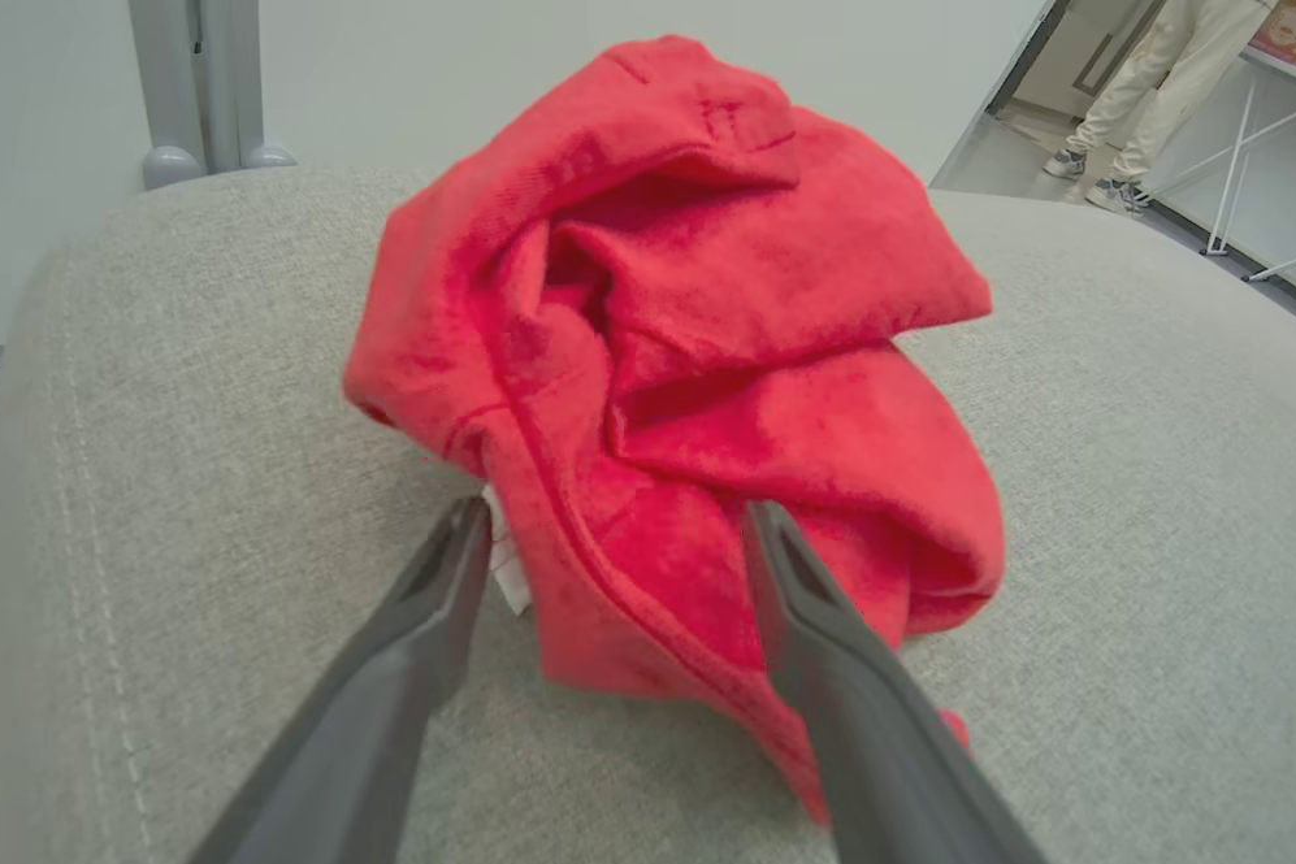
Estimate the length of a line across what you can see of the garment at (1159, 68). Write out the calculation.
True size ≈ 32.2 cm
Edge pixels: (1134, 50), (1203, 100)
Size in pixels = √((1203 − 1134)² + (100 − 50)²) = 85 px
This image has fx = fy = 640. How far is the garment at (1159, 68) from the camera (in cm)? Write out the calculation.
Depth = focal length × true size / size in pixels = 640 × 32.2 / 85 = 242.4 cm
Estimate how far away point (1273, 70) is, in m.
2.287
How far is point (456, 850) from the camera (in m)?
0.119
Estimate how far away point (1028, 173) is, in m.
2.619
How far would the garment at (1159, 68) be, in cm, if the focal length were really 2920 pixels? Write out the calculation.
Depth = focal length × true size / size in pixels = 2920 × 32.2 / 85 = 1106.2 cm
